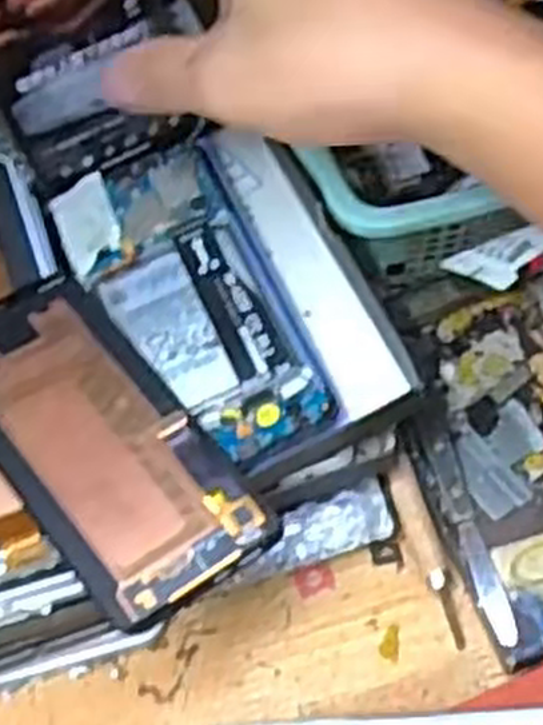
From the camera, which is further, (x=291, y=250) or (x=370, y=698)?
(x=291, y=250)

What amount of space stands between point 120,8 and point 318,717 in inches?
10.91

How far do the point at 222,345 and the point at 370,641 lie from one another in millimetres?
128

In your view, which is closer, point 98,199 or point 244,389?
point 244,389

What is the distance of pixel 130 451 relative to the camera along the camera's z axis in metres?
0.375

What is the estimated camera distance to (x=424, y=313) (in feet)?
1.508

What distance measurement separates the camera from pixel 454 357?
1.518 ft

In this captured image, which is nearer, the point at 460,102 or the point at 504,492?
the point at 460,102

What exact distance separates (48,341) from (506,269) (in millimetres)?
179

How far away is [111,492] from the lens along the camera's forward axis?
1.199 ft

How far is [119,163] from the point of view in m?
0.461

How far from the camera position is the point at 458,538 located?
0.412m

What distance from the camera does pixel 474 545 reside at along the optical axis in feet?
1.343

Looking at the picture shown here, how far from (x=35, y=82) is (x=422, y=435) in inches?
8.04

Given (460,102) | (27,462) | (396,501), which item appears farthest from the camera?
(396,501)

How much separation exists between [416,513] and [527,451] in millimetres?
56

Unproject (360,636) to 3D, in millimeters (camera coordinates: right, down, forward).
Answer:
(35, 107, 404)

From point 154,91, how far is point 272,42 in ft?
0.189

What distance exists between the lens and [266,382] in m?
0.390

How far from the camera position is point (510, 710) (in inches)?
14.64

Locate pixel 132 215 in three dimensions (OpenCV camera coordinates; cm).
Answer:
(-5.6, -5.9, 44.6)

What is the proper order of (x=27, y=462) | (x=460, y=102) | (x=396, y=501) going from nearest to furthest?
(x=460, y=102)
(x=27, y=462)
(x=396, y=501)

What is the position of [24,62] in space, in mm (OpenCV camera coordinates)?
(-92, -112, 419)
